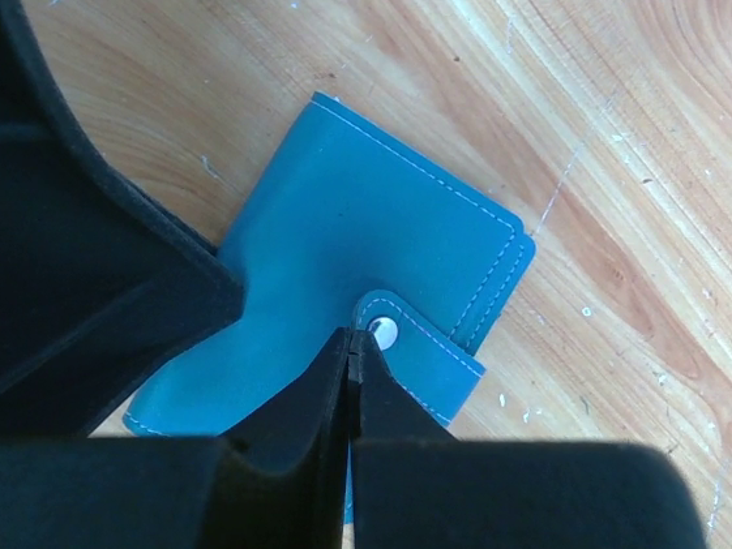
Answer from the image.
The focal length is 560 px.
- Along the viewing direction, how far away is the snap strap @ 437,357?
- Maybe 16.2cm.
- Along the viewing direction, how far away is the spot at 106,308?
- Maybe 10.8cm.
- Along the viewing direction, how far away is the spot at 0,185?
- Maybe 7.9cm.
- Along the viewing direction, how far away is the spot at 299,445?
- Maybe 7.4cm.
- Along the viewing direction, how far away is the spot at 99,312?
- Maybe 10.7cm.
